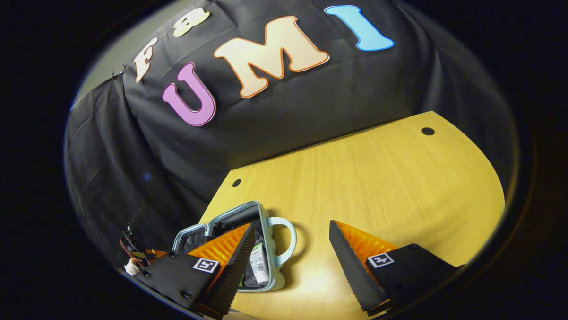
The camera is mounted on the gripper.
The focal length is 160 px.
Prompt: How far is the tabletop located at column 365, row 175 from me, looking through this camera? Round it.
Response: About 40 centimetres.

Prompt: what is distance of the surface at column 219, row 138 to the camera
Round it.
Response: About 65 centimetres.

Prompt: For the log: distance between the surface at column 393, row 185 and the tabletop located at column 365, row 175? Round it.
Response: About 10 centimetres.

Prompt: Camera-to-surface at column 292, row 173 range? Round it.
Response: About 57 centimetres.

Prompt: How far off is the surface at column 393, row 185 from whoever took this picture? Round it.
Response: About 32 centimetres.

